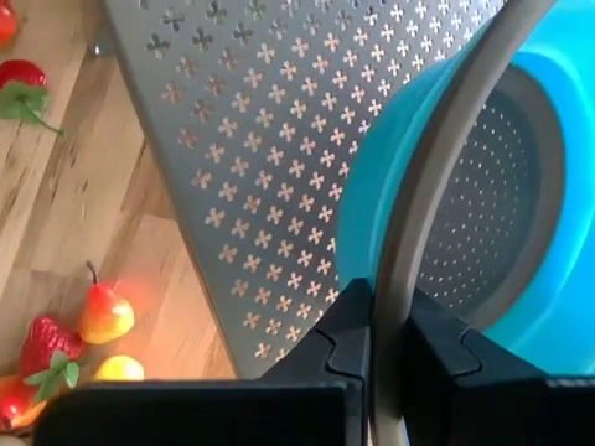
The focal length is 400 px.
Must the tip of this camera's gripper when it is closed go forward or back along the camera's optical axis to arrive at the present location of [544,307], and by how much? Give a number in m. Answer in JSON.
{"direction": "forward", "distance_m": 0.048}

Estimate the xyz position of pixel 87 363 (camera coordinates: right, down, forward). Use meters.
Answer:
(-0.135, 0.091, 0.277)

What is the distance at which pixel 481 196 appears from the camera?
0.482 feet

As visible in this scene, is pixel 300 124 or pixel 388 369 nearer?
pixel 388 369

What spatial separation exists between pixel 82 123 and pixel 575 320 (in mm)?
281

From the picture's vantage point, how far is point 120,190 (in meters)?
0.27

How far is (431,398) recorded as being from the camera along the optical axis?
6.5 centimetres

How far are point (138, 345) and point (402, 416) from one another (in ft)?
0.82

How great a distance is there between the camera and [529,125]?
0.14 meters

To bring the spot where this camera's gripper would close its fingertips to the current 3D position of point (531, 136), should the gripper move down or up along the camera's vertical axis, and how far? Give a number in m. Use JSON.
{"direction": "up", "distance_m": 0.052}

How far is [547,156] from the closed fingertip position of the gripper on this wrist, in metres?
0.10

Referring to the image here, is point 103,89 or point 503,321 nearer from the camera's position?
point 503,321

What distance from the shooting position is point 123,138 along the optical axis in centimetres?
26.8

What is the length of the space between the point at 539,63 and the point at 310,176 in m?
0.09

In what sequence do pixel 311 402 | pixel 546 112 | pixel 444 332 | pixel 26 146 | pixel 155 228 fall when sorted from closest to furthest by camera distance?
1. pixel 311 402
2. pixel 444 332
3. pixel 546 112
4. pixel 26 146
5. pixel 155 228

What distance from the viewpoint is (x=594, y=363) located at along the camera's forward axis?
0.14m

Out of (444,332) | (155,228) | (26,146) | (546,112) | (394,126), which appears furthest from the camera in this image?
(155,228)

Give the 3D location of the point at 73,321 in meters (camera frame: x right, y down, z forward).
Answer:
(-0.139, 0.062, 0.269)

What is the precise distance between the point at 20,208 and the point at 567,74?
285 mm

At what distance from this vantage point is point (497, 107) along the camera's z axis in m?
0.14

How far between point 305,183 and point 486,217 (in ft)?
0.24

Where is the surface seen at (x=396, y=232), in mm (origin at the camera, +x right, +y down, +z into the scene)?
(19, 2, 77)

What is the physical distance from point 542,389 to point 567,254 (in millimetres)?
151

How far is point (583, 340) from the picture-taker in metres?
0.14

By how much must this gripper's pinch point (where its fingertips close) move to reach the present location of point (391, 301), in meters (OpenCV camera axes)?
(-0.005, -0.003, -0.028)

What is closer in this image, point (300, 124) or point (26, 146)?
point (300, 124)

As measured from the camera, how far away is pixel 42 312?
263mm
